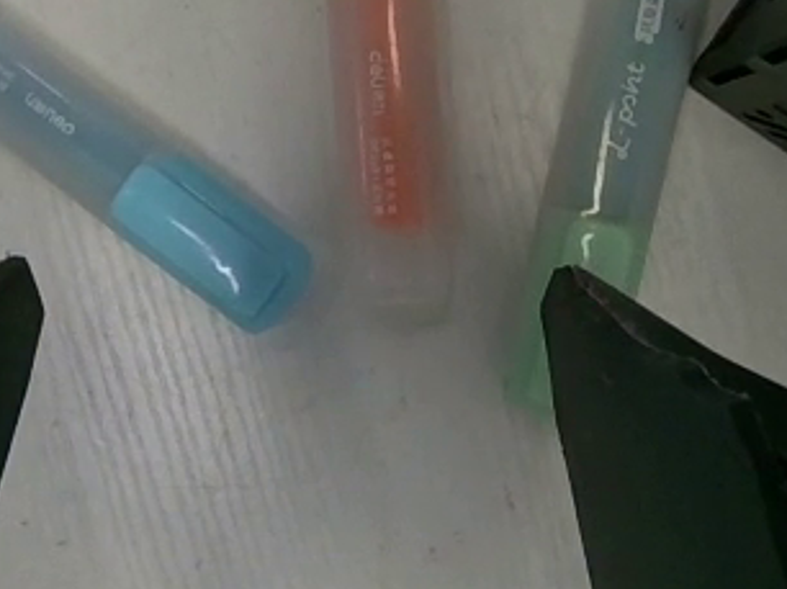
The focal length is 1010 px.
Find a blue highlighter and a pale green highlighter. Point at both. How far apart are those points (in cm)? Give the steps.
Blue highlighter: at (91, 153), depth ≈ 22.9 cm
Pale green highlighter: at (613, 124), depth ≈ 21.8 cm
Offset in the image plane ≈ 11.6 cm
Depth offset = 22.9 − 21.8 = 1.1 cm
Distance = √(offset in the image plane² + depth offset²) = √(11.6² + 1.1²) = 11.7 cm
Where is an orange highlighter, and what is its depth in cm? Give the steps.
Position in the image: (376, 47)
Edge pixels: (332, 51), (437, 42)
Size in the image = √((437 − 332)² + (51 − 42)²) = 105 px
Physical size ≈ 2.3 cm
Depth = focal length × physical size ÷ size in the image = 1010 × 2.3 ÷ 105 = 22.1 cm
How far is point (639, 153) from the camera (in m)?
0.217
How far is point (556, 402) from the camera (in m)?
0.147
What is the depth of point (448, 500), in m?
0.233
